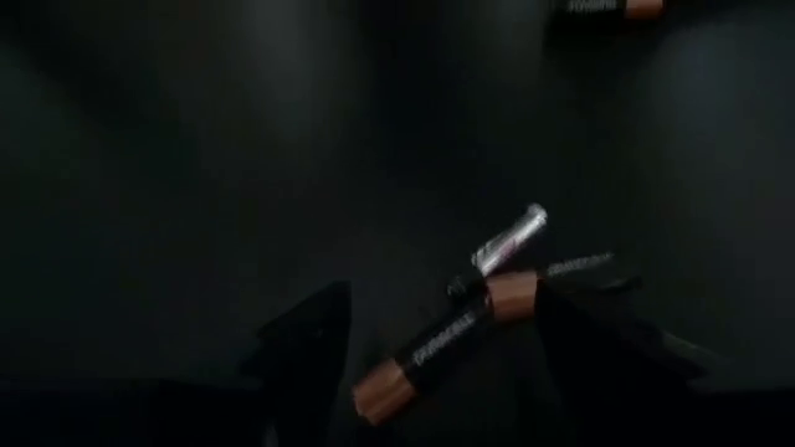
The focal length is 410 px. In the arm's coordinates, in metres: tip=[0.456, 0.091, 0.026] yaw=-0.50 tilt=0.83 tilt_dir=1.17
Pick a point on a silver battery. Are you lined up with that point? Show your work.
Silver battery: at (509, 242)
Going straight down, the gripper lands at: (442, 315)
Error right in the image: about 0.025 m
Error up in the image: about 0.026 m
Image right, in the arm's axes = (cos(yaw), sin(yaw)) = (cos(-0.50), sin(-0.50)) = (0.878, -0.479)
Image up, in the arm's axes = (-sin(yaw), cos(yaw)) = (0.479, 0.878)
Move = error right * image right + error up * image up = 0.025 * (0.878, -0.479) + 0.026 * (0.479, 0.878) = (0.034, 0.011) m
Target = tip + move = (0.456, 0.091) + (0.034, 0.011) = (0.490, 0.102) m
Length of the move = sqrt(0.034^2 + 0.011^2) = 0.036 m
Lined up (within 0.02 m)? 0.036 >= 0.02, so no
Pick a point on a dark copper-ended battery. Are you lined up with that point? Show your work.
Dark copper-ended battery: at (427, 354)
Going straight down, the gripper lands at: (442, 315)
Error right in the image: about -0.004 m
Error up in the image: about -0.013 m
Image right, in the arm's axes = (cos(yaw), sin(yaw)) = (cos(-0.50), sin(-0.50)) = (0.878, -0.479)
Image up, in the arm's axes = (-sin(yaw), cos(yaw)) = (0.479, 0.878)
Move = error right * image right + error up * image up = -0.004 * (0.878, -0.479) + (-0.013) * (0.479, 0.878) = (-0.010, -0.009) m
Target = tip + move = (0.456, 0.091) + (-0.010, -0.009) = (0.446, 0.082) m
Length of the move = sqrt((-0.010)^2 + (-0.009)^2) = 0.013 m
Lined up (within 0.02 m)? 0.013 < 0.02, so yes
